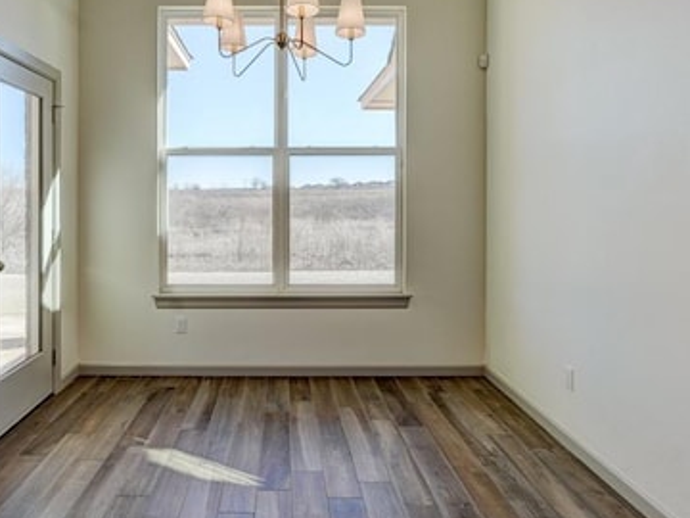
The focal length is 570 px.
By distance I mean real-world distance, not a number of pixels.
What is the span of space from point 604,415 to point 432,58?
8.35 feet

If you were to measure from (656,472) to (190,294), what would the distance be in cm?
284

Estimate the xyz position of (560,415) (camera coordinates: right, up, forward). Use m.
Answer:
(1.12, -0.81, 3.26)

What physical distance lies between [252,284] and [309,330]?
533 mm

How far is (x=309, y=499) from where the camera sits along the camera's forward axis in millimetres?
2541

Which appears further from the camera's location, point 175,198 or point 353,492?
point 175,198

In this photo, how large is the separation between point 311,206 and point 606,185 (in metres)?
2.02

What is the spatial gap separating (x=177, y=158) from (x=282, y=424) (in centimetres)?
200

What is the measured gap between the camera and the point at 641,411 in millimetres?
2585

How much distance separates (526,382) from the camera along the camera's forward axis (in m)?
3.69

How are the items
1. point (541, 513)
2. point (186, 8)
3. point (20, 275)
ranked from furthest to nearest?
point (186, 8) > point (20, 275) > point (541, 513)

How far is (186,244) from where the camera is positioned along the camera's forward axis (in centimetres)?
407

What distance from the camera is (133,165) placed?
3.91 m

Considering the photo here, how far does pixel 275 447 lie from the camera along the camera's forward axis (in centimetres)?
302

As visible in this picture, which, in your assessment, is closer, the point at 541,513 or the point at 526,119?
the point at 541,513

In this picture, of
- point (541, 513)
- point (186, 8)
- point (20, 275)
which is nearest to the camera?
point (541, 513)

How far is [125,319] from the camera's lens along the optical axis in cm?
402

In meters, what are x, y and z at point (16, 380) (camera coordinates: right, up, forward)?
(-1.86, -0.69, 3.09)

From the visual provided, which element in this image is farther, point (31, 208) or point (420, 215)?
point (420, 215)

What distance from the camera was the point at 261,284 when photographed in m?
4.15

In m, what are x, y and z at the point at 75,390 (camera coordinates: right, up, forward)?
(-1.82, -0.88, 3.74)

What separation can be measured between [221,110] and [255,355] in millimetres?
1805

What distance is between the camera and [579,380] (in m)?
3.06
